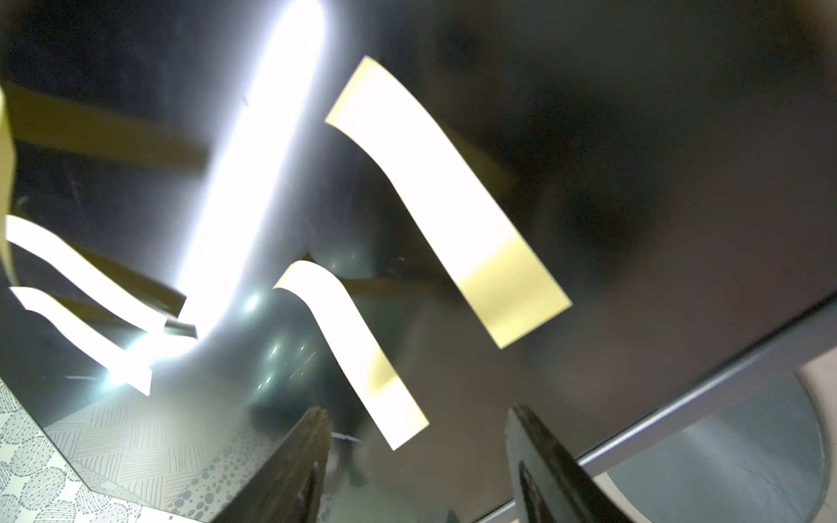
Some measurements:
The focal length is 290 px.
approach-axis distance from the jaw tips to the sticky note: 1.8 cm
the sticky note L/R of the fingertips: left
